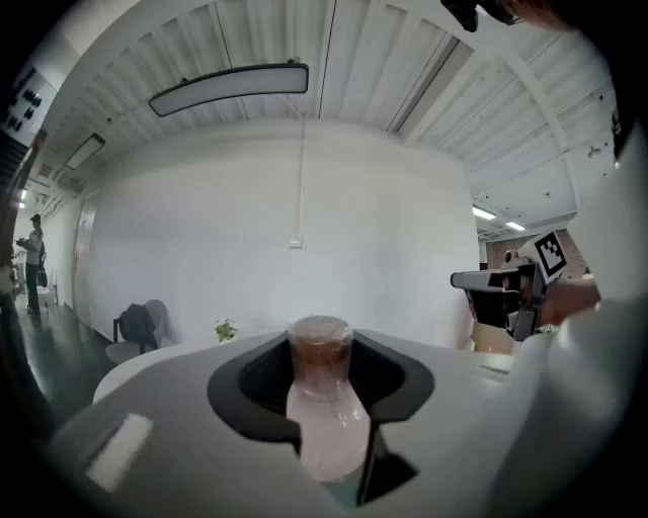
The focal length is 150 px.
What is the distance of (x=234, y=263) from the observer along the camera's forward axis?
3.288ft

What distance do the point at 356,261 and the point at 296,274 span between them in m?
0.45

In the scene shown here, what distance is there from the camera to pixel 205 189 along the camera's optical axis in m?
1.01

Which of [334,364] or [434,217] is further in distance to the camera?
[434,217]

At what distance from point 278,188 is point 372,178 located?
0.78 metres

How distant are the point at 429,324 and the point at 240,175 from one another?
2051 mm

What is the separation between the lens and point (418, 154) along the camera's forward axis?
1303 mm

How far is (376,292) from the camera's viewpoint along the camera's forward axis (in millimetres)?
1099

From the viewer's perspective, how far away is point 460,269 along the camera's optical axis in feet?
4.02

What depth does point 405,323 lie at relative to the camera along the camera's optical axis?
43.58 inches

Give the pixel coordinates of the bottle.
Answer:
[322, 406]

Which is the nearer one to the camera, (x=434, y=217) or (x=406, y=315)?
(x=406, y=315)

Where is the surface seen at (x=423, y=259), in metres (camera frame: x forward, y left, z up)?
(1.179, -0.874, -0.020)

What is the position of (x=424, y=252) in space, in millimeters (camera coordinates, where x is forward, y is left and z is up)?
(1186, -891, 42)

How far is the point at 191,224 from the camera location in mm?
982

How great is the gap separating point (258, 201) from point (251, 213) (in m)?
0.11

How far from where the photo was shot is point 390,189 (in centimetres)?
119.9
